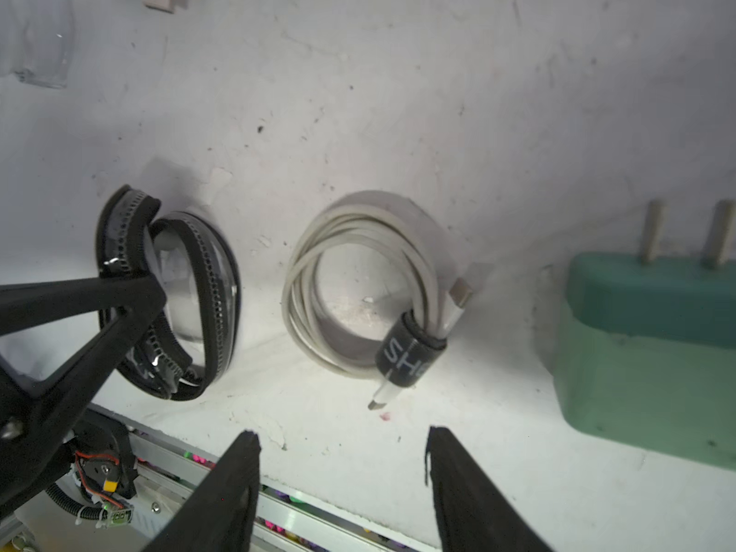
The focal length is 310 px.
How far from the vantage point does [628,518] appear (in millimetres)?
124

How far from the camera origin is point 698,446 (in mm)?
86

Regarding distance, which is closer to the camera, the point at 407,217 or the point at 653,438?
the point at 653,438

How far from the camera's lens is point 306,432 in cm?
17.1

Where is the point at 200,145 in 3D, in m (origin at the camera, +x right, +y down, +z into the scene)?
(-0.083, -0.060, 0.145)

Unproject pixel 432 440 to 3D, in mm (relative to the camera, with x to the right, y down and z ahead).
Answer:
(19, 47, 97)

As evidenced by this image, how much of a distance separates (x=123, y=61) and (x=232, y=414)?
19.6cm

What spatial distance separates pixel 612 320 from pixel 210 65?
0.172 meters

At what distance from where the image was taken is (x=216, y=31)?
0.127m

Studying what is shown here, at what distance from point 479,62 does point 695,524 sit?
160mm

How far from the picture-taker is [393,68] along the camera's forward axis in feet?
0.357

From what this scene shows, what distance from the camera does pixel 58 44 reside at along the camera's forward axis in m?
0.155

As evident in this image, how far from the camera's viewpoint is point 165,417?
8.75 inches

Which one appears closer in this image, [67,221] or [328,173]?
[328,173]

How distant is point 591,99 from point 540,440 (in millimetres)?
112

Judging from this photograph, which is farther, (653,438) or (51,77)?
(51,77)

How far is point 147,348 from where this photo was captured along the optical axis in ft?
0.455
